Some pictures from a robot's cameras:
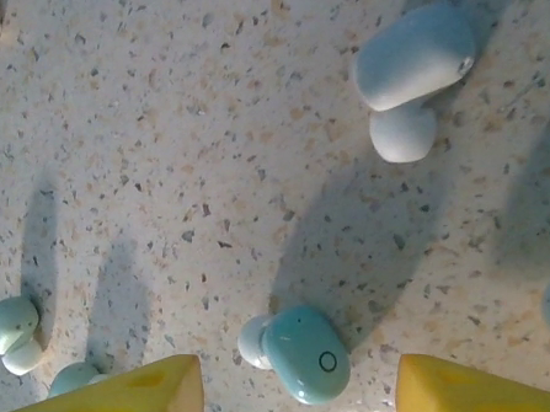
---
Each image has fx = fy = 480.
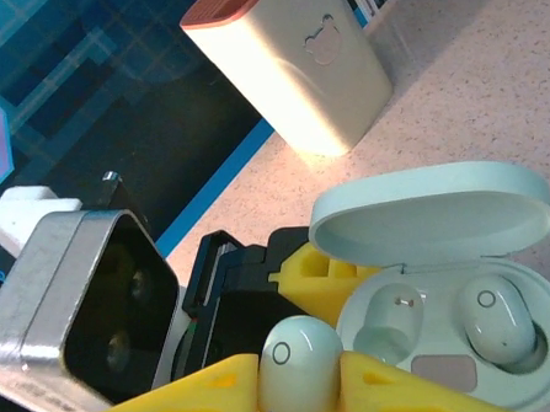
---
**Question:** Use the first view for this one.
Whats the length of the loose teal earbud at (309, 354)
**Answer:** 2.6 cm.

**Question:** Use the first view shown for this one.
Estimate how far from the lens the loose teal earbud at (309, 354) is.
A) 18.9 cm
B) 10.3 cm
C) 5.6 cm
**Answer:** B

